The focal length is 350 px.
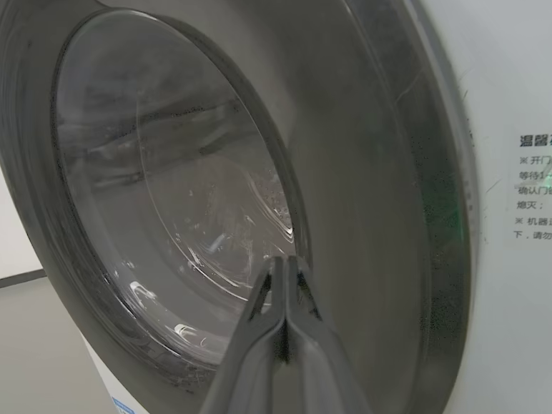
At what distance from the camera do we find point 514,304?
14.3 cm

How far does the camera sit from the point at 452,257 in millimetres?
140

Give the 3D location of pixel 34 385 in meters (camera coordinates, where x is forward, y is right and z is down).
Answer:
(0.776, -0.548, 0.406)

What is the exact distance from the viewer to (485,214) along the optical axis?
0.137 m

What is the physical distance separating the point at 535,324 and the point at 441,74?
0.105 metres

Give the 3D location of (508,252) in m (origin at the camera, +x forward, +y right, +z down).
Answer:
(0.137, 0.090, 0.018)

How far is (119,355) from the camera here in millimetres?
344

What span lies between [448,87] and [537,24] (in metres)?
0.030

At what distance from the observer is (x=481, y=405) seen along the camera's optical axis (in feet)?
0.553

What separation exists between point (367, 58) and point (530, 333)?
0.129 meters

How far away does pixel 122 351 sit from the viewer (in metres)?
0.341

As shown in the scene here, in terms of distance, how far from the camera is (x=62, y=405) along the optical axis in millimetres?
721

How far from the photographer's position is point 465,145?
127 millimetres

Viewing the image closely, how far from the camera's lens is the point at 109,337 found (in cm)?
34.7

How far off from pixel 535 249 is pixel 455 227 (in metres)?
0.029

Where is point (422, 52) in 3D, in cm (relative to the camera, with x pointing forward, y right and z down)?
(12.7, 5.3, -5.6)

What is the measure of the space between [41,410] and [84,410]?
104 mm

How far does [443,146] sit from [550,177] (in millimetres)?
36
